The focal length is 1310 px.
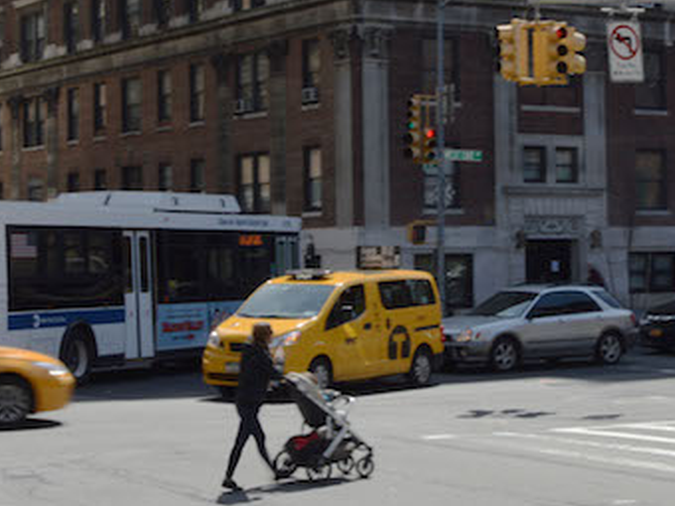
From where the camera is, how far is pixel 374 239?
40909 millimetres

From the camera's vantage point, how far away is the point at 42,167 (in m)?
55.1

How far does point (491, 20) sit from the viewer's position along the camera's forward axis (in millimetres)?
43269

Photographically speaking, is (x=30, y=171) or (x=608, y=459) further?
(x=30, y=171)

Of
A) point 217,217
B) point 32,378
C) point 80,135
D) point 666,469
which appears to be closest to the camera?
point 666,469

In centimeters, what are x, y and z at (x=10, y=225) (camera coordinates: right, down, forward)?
(-567, -48, 2259)

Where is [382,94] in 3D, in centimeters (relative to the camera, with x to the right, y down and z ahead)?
(141, -501, 4137)

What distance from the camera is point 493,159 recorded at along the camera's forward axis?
1703 inches

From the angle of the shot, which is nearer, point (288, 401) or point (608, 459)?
point (608, 459)

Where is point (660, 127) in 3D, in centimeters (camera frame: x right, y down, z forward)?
(1140, -443, 4674)

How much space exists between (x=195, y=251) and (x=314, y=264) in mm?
3798

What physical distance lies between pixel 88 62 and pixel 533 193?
64.4 feet

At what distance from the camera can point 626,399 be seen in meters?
21.8

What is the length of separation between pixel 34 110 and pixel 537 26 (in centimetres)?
3885

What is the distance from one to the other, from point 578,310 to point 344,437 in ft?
51.3

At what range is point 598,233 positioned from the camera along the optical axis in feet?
147

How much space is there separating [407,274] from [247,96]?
22909mm

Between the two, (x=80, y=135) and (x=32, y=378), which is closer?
(x=32, y=378)

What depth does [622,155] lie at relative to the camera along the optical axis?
150ft

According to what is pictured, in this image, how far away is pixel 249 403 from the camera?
12794 millimetres

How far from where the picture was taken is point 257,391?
42.0 ft

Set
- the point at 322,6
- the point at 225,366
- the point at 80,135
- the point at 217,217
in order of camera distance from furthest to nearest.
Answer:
the point at 80,135, the point at 322,6, the point at 217,217, the point at 225,366

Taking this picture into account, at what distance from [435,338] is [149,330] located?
5608mm
